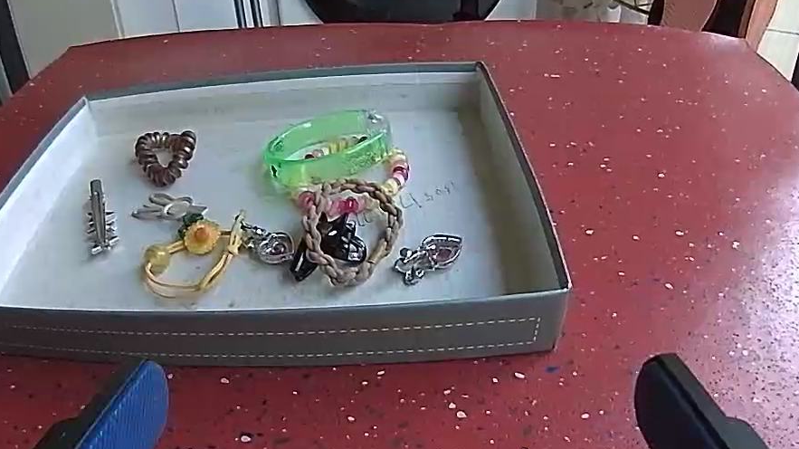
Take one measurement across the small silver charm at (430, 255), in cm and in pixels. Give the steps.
Actual size ≈ 3.5 cm
Edge pixels: (397, 272), (462, 239)
Size in pixels = √((462 − 397)² + (272 − 239)²) = 73 px
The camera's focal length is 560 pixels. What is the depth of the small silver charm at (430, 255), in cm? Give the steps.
Depth = focal length × actual size / size in pixels = 560 × 3.5 / 73 = 26.8 cm
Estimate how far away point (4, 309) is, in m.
0.19
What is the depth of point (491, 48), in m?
0.47
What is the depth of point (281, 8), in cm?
123.3
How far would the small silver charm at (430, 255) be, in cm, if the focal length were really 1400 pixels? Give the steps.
Depth = focal length × actual size / size in pixels = 1400 × 3.5 / 73 = 67.1 cm
